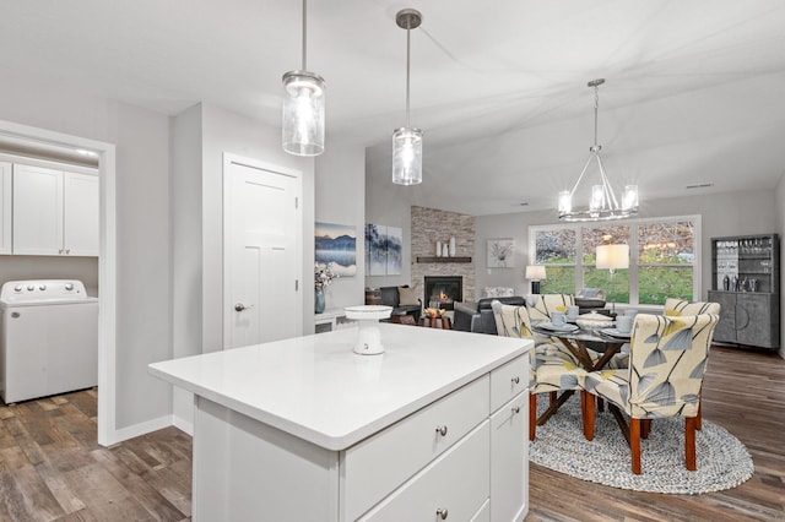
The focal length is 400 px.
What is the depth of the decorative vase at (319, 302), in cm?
389.8
